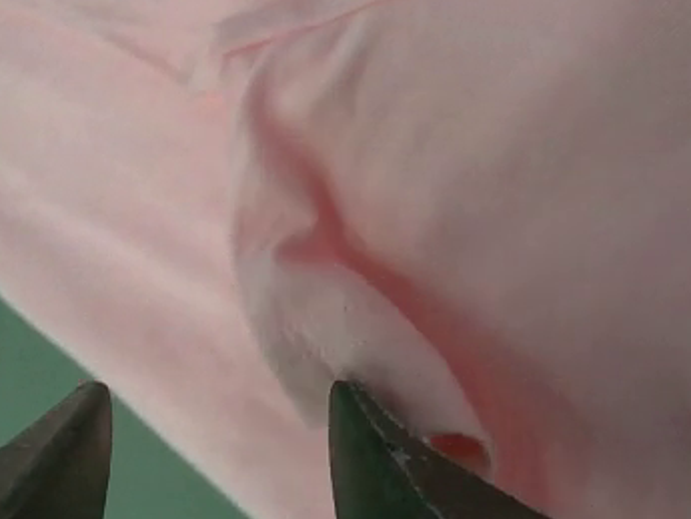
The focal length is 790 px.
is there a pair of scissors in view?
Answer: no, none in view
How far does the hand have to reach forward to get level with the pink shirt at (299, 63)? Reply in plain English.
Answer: 0.065 meters ahead.
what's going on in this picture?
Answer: a close-up of rumpled pink fabric, maybe a piece of clothing, lying on a green surface with dark gripper fingers at the bottom edge.
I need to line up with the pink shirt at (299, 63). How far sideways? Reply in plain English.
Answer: Should be 0.017 meters to the right.
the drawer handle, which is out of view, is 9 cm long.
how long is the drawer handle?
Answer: 9 cm
